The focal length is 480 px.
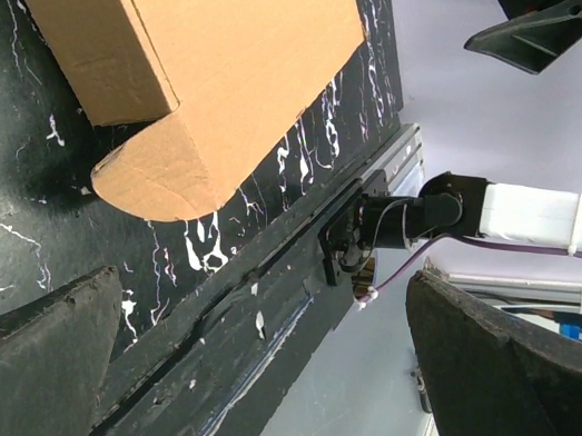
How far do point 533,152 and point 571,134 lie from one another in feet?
0.184

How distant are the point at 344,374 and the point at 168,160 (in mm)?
416

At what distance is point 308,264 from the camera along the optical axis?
0.490m

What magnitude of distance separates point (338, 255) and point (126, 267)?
0.942ft

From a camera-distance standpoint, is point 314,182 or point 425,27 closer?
point 314,182

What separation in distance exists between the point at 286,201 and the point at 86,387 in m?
0.335

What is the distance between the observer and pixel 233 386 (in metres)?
0.379

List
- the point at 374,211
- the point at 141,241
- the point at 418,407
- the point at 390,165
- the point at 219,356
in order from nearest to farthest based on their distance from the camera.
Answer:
the point at 141,241 → the point at 219,356 → the point at 374,211 → the point at 390,165 → the point at 418,407

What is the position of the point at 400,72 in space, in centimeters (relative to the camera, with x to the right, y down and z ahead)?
(17.2, -23.0, 77.0)

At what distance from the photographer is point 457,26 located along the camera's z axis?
703mm

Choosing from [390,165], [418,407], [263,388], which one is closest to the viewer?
[263,388]

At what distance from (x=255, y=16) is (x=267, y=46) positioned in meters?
0.019

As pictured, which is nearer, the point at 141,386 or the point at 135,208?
the point at 135,208

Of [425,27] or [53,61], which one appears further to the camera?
[425,27]

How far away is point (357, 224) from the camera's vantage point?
0.561 meters

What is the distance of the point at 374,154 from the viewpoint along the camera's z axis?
2.130 feet

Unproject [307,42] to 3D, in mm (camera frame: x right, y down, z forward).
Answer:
(11, -125, 344)

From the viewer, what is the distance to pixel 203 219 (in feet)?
1.118

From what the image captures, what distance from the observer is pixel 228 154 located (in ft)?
0.859

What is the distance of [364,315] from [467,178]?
0.712 feet

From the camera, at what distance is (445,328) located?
118 millimetres

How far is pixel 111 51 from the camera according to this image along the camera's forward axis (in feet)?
0.710

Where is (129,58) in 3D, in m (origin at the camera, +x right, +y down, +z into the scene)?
(-0.073, -0.072, 0.214)
